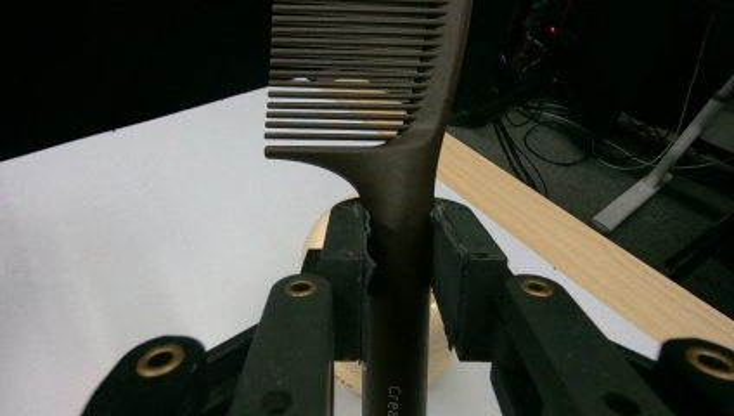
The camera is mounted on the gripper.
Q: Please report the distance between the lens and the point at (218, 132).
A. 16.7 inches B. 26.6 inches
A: A
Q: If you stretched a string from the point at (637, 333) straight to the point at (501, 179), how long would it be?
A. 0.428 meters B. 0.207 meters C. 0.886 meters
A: B
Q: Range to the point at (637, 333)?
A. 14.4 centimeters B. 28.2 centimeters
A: B
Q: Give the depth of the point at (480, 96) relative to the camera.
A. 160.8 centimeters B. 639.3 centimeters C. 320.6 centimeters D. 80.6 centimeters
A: A
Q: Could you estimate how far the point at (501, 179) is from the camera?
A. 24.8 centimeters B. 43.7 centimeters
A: B
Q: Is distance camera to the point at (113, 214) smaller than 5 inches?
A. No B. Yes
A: A
